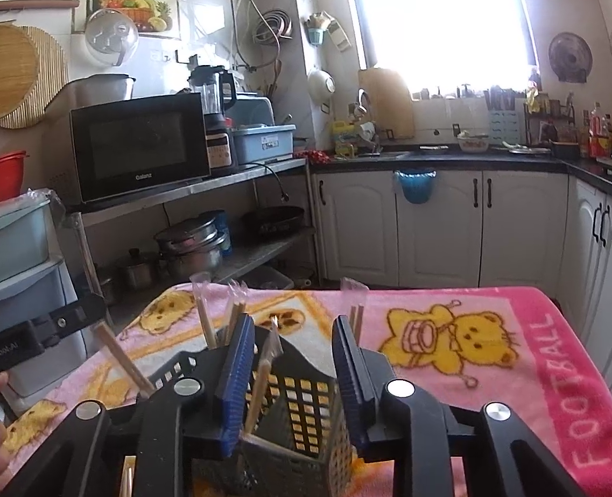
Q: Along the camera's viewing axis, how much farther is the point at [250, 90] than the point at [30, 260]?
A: 1.14 m
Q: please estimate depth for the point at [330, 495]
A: 0.20 m
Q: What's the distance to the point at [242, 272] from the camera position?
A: 1.23 m
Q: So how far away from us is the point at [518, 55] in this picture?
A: 1.42 m
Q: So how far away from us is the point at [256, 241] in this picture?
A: 1.51 m
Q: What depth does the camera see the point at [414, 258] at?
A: 1.54 m
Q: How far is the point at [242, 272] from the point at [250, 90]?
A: 1.14 m
